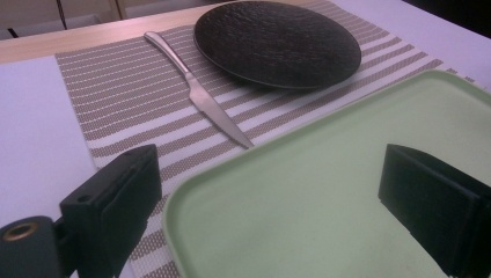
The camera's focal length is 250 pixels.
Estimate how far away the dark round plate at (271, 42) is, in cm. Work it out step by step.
Physical span ~ 20.0 cm
Edges: (195, 33), (360, 56)
Span in the image = sqrt((360 - 195)**2 + (56 - 33)**2) = 167 px
Distance from the camera = focal length * physical span / span in the image = 250 * 20.0 / 167 = 29.9 cm
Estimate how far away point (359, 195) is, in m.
0.203
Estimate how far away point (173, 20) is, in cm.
36.6
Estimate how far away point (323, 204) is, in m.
0.195
